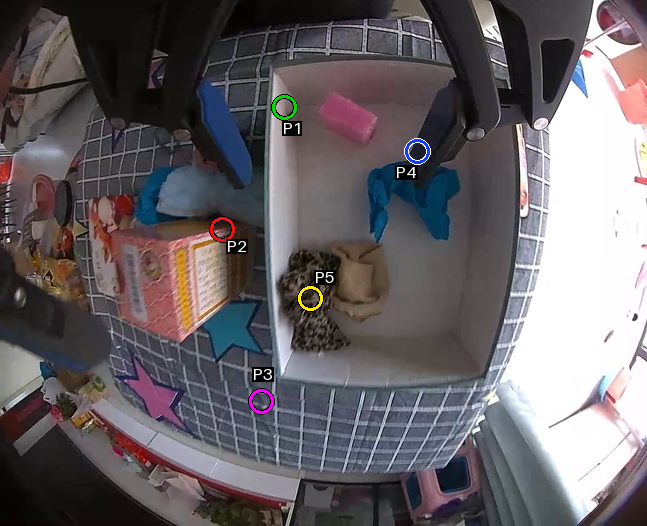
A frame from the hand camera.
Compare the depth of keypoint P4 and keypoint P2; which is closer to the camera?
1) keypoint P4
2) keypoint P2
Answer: 1)
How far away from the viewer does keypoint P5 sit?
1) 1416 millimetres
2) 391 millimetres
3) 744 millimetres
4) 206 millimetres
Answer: 4)
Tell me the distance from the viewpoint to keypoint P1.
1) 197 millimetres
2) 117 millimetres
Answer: 1)
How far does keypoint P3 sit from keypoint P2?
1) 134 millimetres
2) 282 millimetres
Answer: 2)
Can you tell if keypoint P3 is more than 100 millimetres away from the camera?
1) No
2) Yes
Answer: 2)
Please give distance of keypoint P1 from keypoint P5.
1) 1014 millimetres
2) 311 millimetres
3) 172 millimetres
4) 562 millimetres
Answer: 3)
